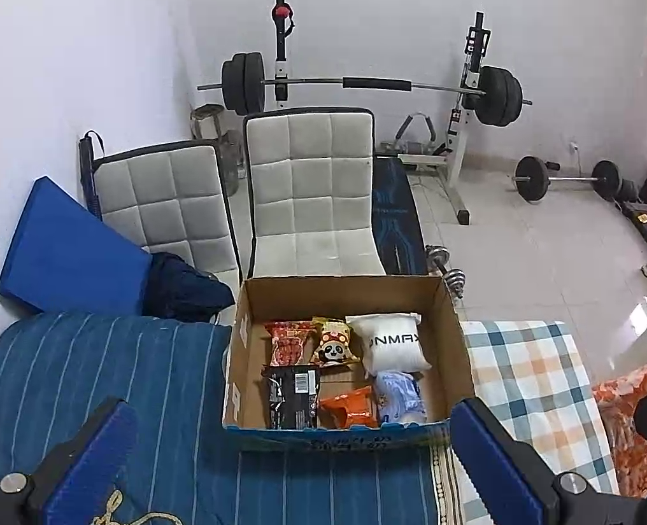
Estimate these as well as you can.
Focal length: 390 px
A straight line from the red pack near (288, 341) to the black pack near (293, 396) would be 9.7 centimetres long.
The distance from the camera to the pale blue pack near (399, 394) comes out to 54.5 centimetres.
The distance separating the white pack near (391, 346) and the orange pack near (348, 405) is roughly 11.6 centimetres.
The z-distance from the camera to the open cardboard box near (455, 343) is 56.5 centimetres.
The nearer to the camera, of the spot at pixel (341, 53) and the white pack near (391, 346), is the white pack near (391, 346).
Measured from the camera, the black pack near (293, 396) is 55.7 centimetres away.
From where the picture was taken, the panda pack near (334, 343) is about 61.7 centimetres away.
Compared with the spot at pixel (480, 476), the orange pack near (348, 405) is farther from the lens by 44.0 centimetres.
